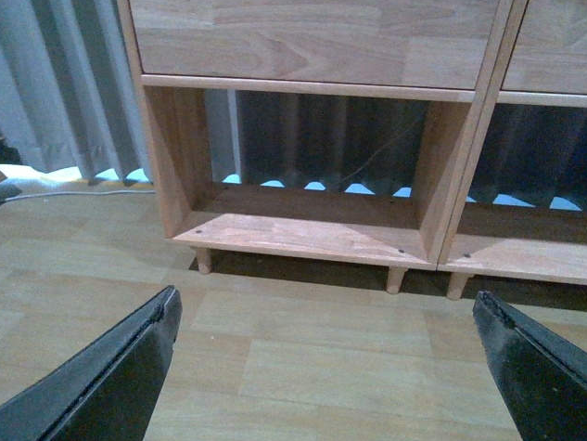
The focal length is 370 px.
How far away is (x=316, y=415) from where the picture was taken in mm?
612

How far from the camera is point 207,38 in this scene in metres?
0.58

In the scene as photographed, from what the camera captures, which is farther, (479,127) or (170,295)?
(479,127)

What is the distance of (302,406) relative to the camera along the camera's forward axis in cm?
62.6

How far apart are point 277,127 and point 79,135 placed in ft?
2.15

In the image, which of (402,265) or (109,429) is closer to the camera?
(109,429)

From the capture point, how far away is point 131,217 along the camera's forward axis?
1.12 metres

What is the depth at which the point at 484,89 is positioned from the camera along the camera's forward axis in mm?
548

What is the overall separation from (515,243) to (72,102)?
1.26 meters

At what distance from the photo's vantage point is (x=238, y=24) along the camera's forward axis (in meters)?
0.56

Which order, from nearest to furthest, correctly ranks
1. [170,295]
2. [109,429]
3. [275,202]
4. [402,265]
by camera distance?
[109,429], [170,295], [402,265], [275,202]

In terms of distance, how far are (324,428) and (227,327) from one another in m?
0.28

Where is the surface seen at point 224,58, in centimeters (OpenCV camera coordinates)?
(-10.9, -25.6, 58.8)

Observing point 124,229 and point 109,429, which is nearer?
point 109,429

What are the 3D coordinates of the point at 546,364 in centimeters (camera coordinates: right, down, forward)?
(5.3, 3.0, 7.6)

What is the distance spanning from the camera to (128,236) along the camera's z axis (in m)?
1.03

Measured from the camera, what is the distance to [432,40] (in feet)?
1.77

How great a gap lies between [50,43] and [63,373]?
1.24 m

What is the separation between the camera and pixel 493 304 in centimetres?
9.4

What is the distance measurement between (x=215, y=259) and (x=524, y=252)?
70.3 centimetres

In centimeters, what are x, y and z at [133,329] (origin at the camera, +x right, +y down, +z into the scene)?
(-3.5, 2.4, 8.0)

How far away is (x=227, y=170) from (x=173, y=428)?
68.5 centimetres

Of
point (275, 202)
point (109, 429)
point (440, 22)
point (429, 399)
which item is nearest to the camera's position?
point (109, 429)
